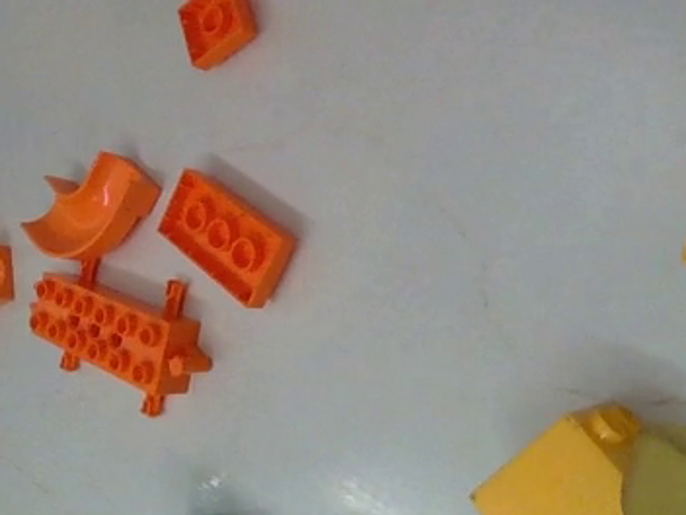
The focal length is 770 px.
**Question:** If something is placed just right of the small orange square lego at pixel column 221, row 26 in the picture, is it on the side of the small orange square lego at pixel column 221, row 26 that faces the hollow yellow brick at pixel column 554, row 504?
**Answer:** Yes

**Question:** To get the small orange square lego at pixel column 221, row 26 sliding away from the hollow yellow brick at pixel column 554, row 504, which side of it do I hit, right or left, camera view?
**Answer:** Right

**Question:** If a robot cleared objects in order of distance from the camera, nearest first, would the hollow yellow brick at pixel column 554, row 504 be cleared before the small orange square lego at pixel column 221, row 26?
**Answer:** Yes

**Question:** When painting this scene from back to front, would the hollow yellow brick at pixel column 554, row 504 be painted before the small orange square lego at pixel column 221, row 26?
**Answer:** No

